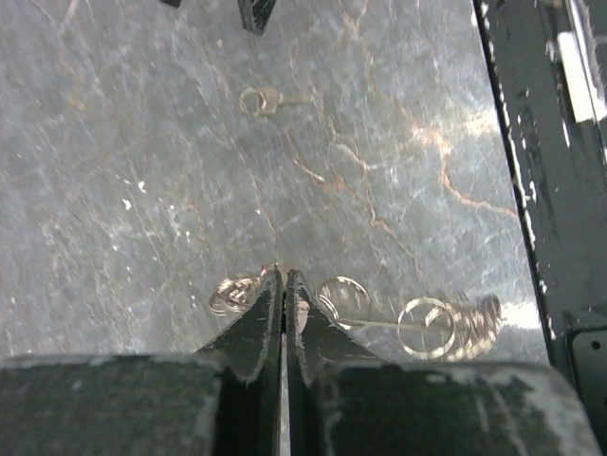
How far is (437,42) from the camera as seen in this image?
1.125ft

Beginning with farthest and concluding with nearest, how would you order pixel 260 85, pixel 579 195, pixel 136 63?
1. pixel 136 63
2. pixel 260 85
3. pixel 579 195

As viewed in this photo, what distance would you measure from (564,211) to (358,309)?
0.574 ft

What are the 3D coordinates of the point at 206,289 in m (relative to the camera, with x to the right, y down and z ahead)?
(-0.092, 0.058, 0.384)

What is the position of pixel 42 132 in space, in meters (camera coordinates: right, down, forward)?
(-0.288, -0.105, 0.439)

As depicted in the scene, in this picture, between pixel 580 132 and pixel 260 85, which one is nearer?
pixel 580 132

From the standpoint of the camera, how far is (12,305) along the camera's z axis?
17.27 inches

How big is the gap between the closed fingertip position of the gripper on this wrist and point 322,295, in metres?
0.213

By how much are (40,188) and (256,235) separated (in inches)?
10.13

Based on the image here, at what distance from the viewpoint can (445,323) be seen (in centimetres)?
33.2

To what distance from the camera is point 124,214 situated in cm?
40.9

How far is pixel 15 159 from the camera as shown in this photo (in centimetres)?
44.6

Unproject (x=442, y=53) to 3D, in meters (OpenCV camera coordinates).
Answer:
(0.115, -0.144, 0.342)

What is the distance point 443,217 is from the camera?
0.336 metres

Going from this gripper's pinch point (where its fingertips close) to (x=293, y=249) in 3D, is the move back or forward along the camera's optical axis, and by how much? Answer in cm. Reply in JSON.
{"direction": "forward", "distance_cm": 21.6}

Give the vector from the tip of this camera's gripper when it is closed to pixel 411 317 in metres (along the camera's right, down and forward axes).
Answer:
(0.095, 0.055, 0.190)

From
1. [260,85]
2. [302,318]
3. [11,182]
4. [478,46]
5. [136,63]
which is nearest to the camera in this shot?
[302,318]

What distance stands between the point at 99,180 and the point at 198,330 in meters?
0.187

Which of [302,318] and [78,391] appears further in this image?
[302,318]

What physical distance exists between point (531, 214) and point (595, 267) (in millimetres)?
58

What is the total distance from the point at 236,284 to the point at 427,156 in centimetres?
20.1

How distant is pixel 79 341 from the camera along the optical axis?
41.5 cm

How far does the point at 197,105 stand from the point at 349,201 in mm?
176

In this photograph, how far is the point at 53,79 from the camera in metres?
0.438

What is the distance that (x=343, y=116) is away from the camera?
35.9 cm

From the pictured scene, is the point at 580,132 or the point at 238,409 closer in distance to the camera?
the point at 238,409

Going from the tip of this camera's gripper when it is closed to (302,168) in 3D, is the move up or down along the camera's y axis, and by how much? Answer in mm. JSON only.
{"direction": "up", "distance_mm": 72}
